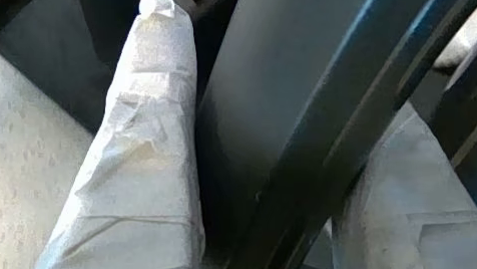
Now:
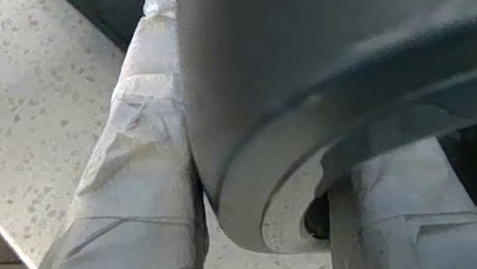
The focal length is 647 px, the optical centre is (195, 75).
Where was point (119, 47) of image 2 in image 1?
[42, 90]
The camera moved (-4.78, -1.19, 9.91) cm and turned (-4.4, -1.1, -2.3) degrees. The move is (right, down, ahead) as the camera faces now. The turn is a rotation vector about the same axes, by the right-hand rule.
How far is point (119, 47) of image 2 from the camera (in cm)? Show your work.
Match in image 1: (42, 90)
Lens distortion: small
Corrected for the turn = (42, 90) rotated by (4.4, 1.1, 2.3) degrees = (55, 34)
Disparity in x = 55 − 119 = -64 px
Pixels from centre = 55 − 195 = -140 px
Depth = (focal length × move right − pixels from centre × move ahead) / disparity = (647 × (-4.78) − (-140) × 9.91) / (-64) = (-3092.66 − (-1387.4)) / (-64) = -1705.26 / (-64) = 26.6 cm
